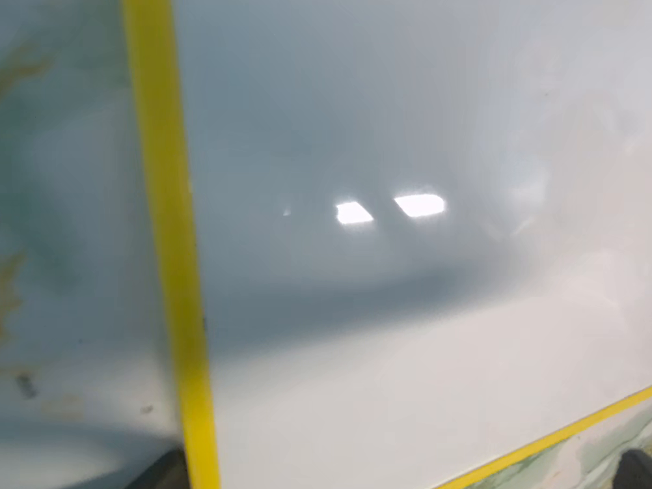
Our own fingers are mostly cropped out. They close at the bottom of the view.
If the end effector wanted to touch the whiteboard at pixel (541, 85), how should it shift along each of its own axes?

3.2 centimeters right, 7.1 centimeters up and 3.6 centimeters forward.

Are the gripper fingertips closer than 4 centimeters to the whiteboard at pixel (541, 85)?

Nope.

